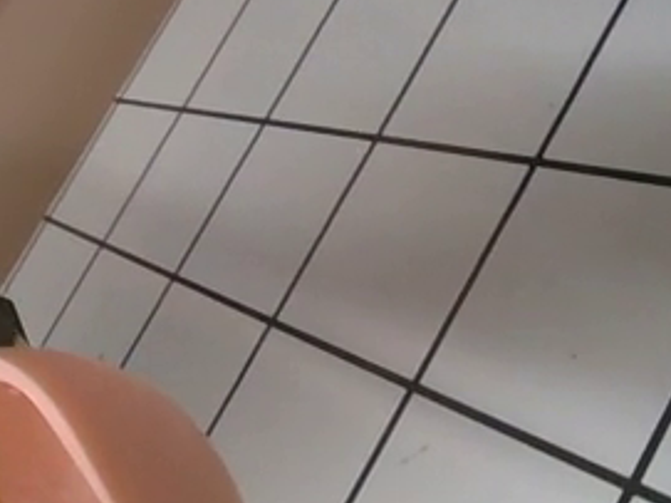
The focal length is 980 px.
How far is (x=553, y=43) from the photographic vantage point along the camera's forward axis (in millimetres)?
418

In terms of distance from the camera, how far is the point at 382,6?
52.3 cm

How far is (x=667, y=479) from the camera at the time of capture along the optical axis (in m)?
0.289

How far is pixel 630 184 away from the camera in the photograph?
1.159ft

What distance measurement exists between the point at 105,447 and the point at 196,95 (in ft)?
1.814

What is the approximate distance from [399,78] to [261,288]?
0.400ft

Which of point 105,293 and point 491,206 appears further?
point 105,293

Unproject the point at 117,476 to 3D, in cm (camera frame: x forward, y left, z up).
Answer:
(8.5, 1.9, -2.0)

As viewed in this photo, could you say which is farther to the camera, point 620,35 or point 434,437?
point 620,35

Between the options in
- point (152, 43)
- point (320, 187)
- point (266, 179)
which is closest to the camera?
point (320, 187)

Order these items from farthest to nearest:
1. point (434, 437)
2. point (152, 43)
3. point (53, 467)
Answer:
point (152, 43)
point (434, 437)
point (53, 467)

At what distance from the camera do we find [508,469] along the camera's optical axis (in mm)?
327

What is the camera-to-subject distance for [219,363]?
1.522ft

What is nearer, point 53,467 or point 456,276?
point 53,467

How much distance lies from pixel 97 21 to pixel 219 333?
377mm

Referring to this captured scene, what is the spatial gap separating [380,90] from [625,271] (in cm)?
18.9

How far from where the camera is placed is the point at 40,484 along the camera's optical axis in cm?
9.1

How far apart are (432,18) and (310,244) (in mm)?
127

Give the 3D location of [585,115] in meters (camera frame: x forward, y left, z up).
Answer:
(0.385, -0.095, 0.052)

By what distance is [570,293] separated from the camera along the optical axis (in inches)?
13.64

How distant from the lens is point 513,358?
34.8 cm

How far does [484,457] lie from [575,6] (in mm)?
198

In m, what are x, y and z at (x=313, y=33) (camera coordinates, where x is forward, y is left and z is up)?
(0.562, 0.013, 0.124)
